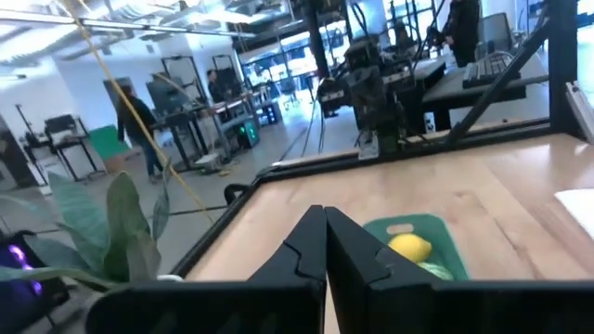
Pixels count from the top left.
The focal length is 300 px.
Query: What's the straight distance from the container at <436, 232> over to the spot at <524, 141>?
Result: 18.1 inches
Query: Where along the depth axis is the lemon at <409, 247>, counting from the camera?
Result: 14.2 inches
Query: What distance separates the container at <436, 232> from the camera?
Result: 14.6 inches
